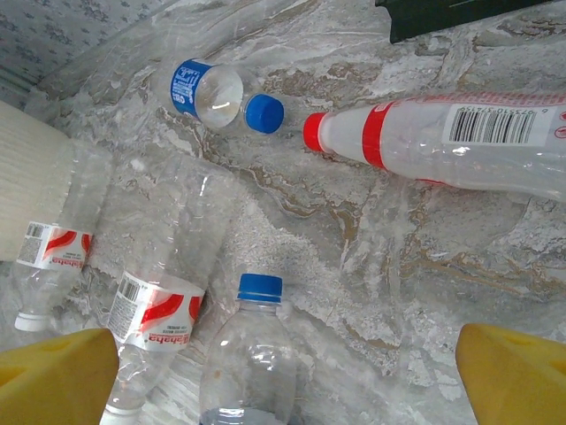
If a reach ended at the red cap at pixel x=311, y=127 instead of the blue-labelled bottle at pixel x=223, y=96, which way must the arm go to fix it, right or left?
Left.

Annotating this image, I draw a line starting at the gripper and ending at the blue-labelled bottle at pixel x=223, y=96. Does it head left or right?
Left.

